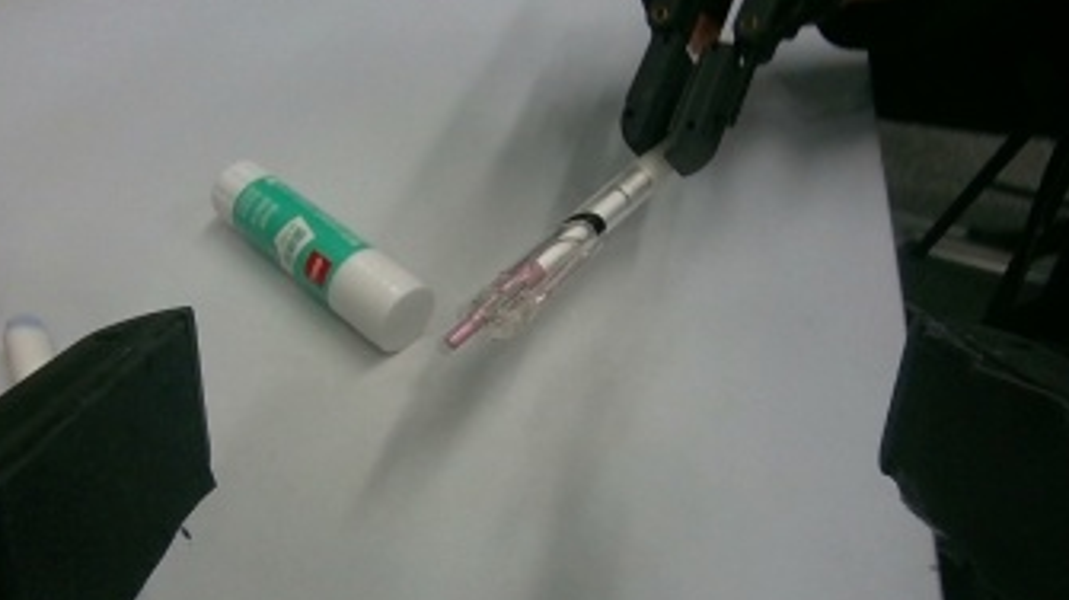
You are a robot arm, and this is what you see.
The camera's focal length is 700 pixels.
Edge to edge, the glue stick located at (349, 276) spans 0.025 m.
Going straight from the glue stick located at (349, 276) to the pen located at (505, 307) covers 0.065 m.
